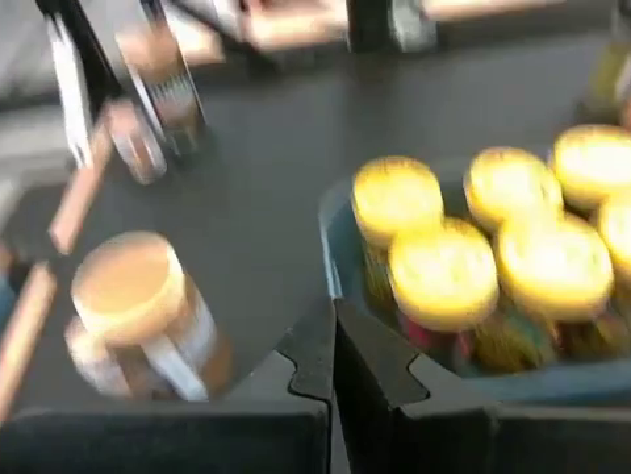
Distance of the peach-topped tub near (141, 311) from the lens? Give it in centimetres. Roughly is fine.

Approximately 21 cm

Distance of the jars near (530, 244) from the lens? Give it in centimetres. Roughly is fine.

Approximately 21 cm

Distance of the spot at (125, 203) from the lens? Give it in centimetres. Roughly is fine.

Approximately 43 cm

Distance of the spot at (274, 210) from the lens? Give it in centimetres. Roughly is fine.

Approximately 40 cm

Distance of the spot at (147, 221) from the lens? Give it in centimetres. Roughly is fine.

Approximately 41 cm

Distance of the spot at (447, 337) from the lens? Give it in centimetres. Roughly is fine.

Approximately 23 cm

